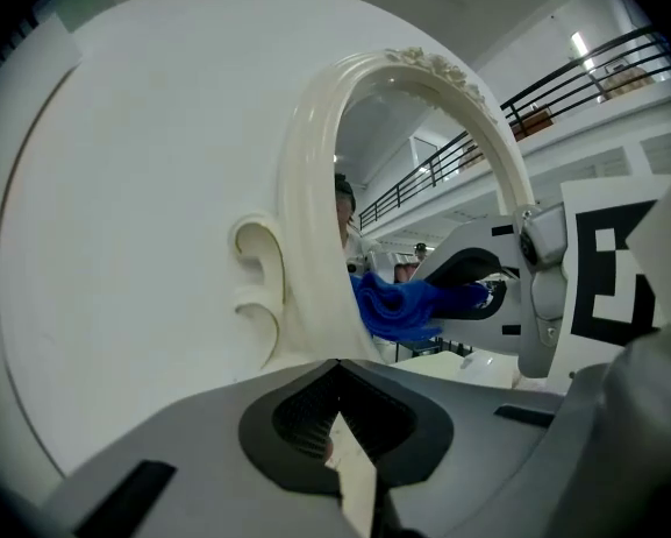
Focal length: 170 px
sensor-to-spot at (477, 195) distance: 206.1 cm.
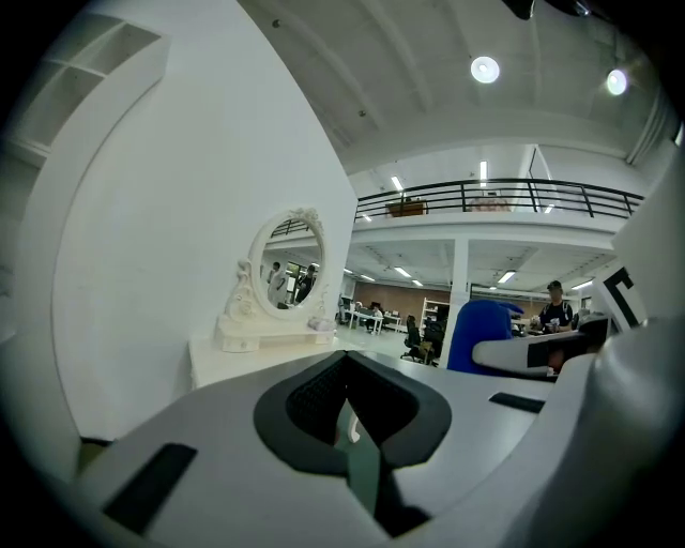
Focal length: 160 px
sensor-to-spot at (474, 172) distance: 345.6 cm.
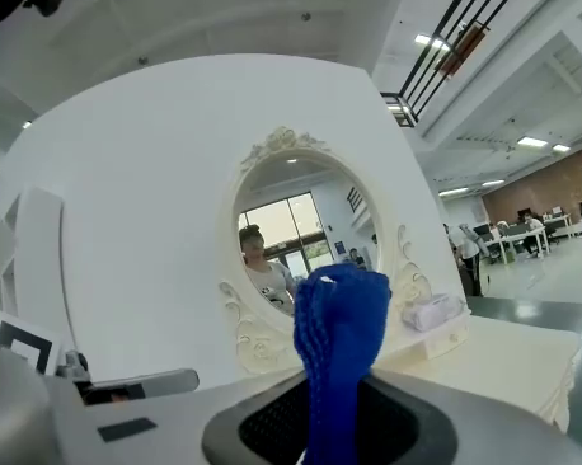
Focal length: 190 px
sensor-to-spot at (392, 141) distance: 69.3 cm.
